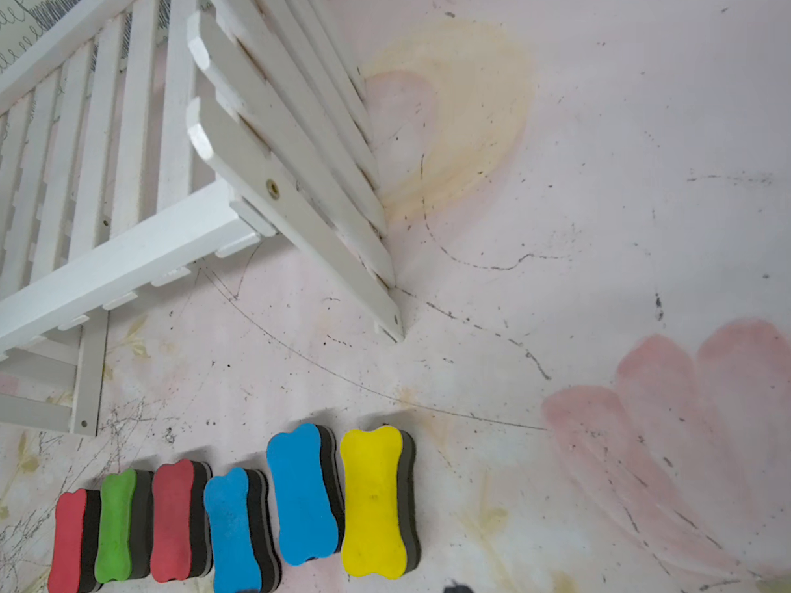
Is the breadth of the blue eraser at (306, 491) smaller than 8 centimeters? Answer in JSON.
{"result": true}

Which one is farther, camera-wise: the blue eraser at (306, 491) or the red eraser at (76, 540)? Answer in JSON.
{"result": "red eraser"}

